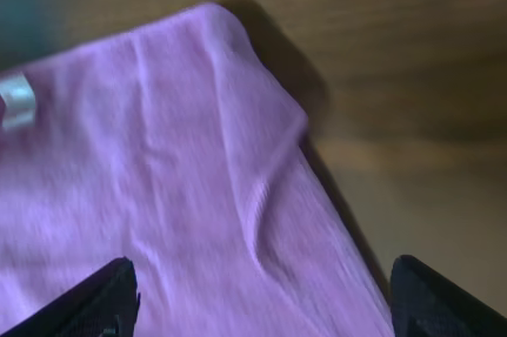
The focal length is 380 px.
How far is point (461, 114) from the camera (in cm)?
17.5
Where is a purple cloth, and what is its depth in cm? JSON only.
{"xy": [155, 174], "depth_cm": 22.4}
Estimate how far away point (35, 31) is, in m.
0.274
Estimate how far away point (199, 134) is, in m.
0.218
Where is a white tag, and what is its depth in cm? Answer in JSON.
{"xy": [14, 87], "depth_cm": 25.7}
